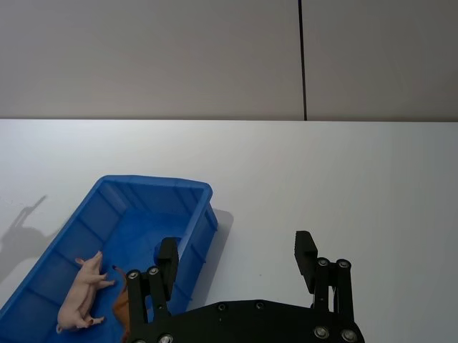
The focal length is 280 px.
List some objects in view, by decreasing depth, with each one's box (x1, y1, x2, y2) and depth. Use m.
blue plastic bin: [0, 176, 218, 343]; 0.433 m
brown toy animal: [112, 266, 130, 343]; 0.317 m
pink toy pig: [57, 251, 115, 333]; 0.316 m

